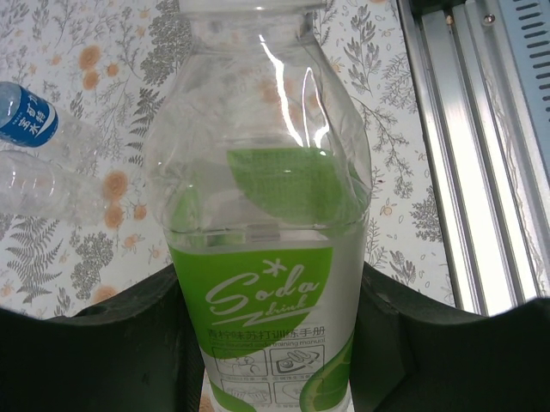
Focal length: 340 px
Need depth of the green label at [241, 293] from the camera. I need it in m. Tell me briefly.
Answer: Relative to the camera, the green label at [241, 293] sits at a depth of 0.083m.
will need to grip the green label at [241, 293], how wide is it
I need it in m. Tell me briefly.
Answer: The real-world width of the green label at [241, 293] is close to 0.035m.
